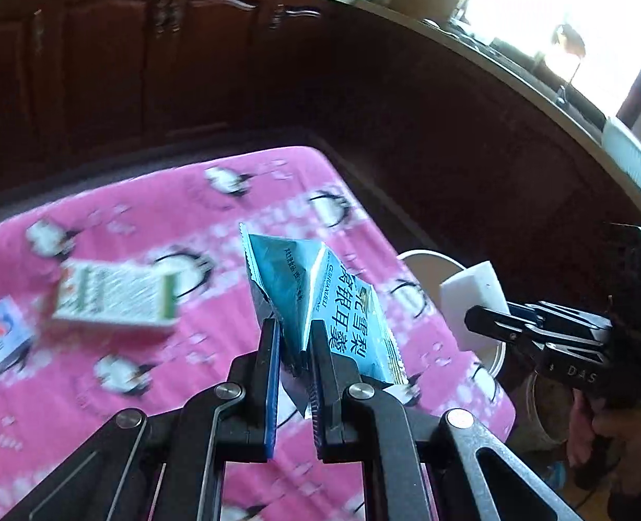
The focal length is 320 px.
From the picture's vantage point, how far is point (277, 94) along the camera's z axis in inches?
50.89

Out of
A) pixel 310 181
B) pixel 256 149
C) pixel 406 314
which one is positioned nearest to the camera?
pixel 406 314

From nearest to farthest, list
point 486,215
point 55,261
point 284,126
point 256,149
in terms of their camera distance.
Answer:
1. point 55,261
2. point 486,215
3. point 256,149
4. point 284,126

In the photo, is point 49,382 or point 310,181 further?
point 310,181

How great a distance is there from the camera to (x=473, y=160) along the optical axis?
104.3 centimetres

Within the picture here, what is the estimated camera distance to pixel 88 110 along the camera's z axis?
768mm

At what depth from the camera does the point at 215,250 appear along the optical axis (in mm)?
306

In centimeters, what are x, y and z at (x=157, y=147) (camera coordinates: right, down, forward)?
(-63.2, -44.4, 109.1)

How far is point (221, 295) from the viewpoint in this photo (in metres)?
0.290

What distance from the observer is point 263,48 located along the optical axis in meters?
1.050

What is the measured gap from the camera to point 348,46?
3.958ft

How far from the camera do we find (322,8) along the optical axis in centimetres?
103.7

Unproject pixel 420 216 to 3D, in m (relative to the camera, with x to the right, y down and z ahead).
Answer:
(0.427, -0.185, 1.312)

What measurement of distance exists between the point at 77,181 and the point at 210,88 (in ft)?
2.023

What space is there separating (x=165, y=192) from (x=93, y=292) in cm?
12.5

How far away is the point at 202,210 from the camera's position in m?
0.306

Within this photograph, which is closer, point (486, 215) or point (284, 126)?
point (486, 215)

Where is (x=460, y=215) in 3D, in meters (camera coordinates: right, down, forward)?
(0.548, -0.171, 1.165)

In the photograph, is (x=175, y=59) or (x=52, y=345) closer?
(x=52, y=345)

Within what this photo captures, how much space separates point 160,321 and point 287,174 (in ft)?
0.754

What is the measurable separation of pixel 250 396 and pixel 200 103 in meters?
1.267

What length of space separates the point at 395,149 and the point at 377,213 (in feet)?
0.952

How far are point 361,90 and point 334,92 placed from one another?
0.162 metres
